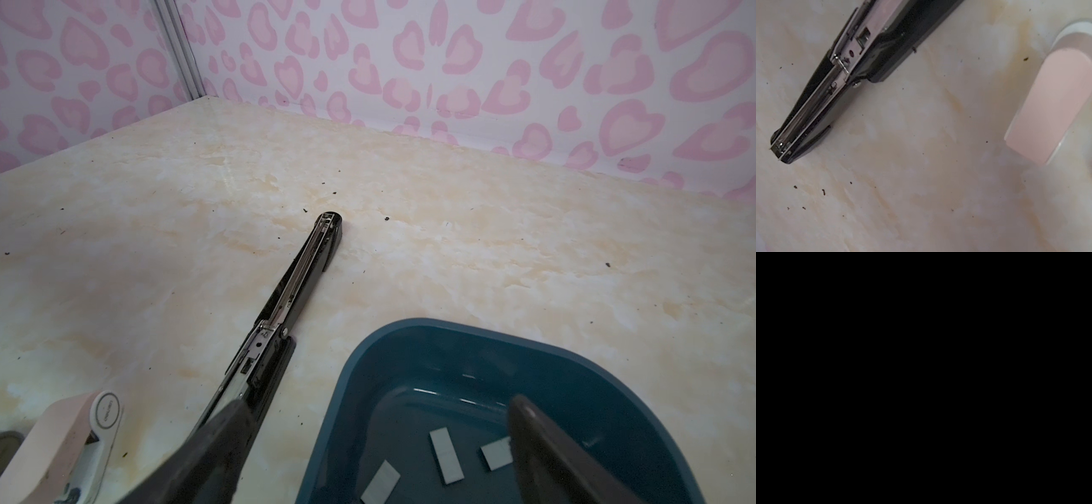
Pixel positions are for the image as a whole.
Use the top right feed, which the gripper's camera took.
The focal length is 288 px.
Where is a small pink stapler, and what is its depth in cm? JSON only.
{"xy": [1052, 102], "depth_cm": 11.8}
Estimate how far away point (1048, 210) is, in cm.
19.2
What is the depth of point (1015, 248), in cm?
22.3
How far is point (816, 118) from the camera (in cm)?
21.4
